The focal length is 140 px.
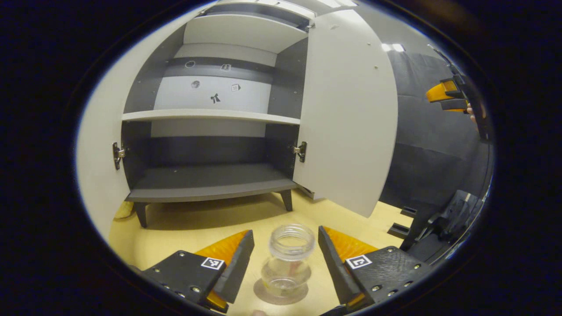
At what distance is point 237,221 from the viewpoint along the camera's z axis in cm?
34.6

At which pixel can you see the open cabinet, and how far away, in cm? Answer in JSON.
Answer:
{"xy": [207, 131], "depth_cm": 49.1}

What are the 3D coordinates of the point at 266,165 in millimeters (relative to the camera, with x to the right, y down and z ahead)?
(-56, 24, 546)

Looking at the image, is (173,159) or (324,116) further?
(173,159)

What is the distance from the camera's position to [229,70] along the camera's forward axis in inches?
17.98

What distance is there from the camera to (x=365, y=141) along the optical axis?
0.753ft

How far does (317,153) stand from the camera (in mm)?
333

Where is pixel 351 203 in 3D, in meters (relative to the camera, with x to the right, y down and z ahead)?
(0.145, 0.102, 0.253)

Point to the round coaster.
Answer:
(281,295)

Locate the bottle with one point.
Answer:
(290, 259)

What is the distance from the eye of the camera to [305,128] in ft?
1.209

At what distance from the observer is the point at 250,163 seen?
0.555 m

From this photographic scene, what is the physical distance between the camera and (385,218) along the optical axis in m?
0.392

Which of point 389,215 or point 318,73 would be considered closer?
point 318,73

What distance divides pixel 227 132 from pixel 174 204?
376 mm

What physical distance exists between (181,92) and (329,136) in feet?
1.860

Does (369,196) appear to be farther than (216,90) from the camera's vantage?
No

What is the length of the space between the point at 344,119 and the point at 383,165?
0.135 meters

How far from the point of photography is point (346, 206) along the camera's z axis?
26.2 cm

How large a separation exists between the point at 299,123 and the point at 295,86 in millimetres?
180
